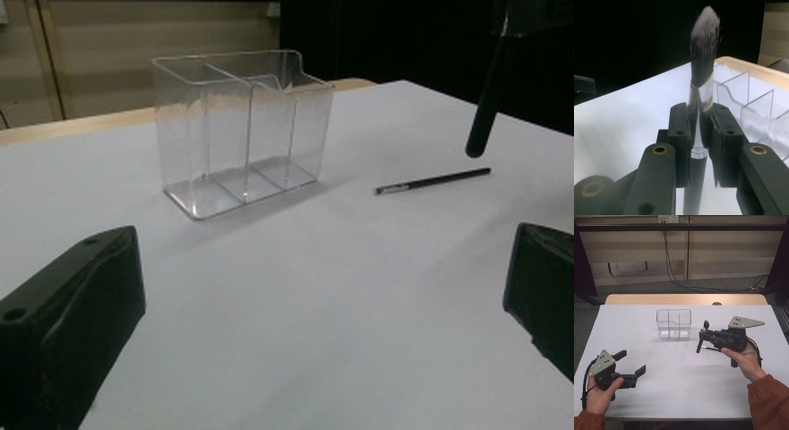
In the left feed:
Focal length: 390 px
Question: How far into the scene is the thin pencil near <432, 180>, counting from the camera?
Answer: 36.7 centimetres

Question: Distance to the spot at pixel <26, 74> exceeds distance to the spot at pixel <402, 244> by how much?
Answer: 93.4 centimetres

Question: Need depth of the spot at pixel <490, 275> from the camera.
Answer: 26.7 centimetres

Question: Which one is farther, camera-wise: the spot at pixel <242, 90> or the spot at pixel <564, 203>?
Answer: The spot at pixel <564, 203>

